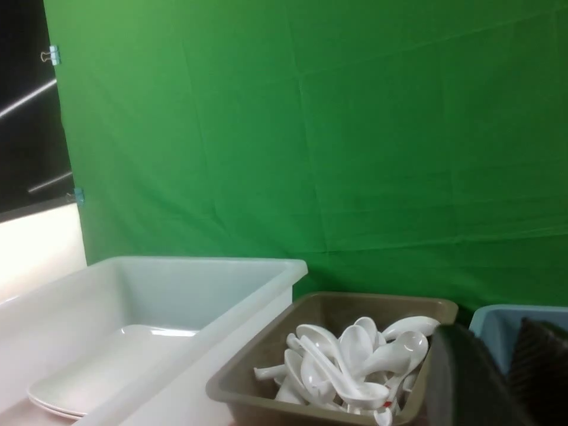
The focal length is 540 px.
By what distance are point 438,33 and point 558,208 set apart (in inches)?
10.31

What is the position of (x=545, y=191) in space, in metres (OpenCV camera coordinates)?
(0.320, -0.026, 0.655)

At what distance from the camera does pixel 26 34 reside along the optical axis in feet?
3.518

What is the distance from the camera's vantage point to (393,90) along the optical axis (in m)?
0.710

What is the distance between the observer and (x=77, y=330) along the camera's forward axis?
2.879 feet

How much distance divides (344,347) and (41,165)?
85.9 centimetres

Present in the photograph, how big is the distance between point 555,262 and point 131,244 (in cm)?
70.1

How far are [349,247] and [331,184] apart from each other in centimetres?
9.8

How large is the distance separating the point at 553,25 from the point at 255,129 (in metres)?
0.415

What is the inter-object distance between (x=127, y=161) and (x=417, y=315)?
1.827 ft

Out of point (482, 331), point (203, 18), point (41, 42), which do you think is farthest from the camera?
point (41, 42)

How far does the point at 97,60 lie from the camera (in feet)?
3.058

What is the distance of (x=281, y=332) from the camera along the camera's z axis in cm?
71.7

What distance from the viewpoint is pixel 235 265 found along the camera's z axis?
33.03 inches

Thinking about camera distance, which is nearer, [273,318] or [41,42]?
[273,318]

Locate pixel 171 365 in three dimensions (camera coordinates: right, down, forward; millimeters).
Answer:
(-109, 149, 526)

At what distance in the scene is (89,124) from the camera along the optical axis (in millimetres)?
974

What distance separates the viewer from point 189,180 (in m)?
0.900

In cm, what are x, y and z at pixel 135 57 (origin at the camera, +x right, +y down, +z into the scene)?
(-24.4, -25.5, 89.3)

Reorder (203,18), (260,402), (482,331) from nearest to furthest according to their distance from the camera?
(260,402), (482,331), (203,18)

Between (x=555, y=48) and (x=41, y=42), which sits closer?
(x=555, y=48)

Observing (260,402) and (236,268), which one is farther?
(236,268)

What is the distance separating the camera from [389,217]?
75.5 cm
